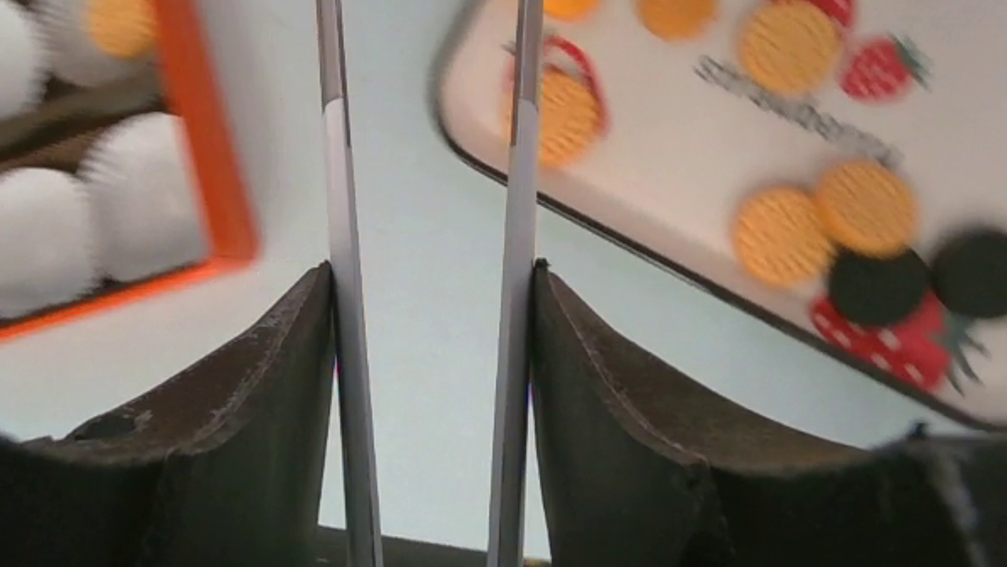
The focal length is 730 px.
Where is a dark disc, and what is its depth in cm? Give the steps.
Position in the image: (985, 264)
Edge pixels: (984, 227), (984, 319)
Apparent span = 319 - 227 = 92 px
Real span: about 4.4 cm
Distance = focal length * real span / apparent span = 730 * 4.4 / 92 = 34.9 cm
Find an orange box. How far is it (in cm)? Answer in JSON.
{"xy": [173, 27], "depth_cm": 37.2}
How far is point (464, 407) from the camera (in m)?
0.392
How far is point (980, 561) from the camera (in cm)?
3.2
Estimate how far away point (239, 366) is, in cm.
9.5
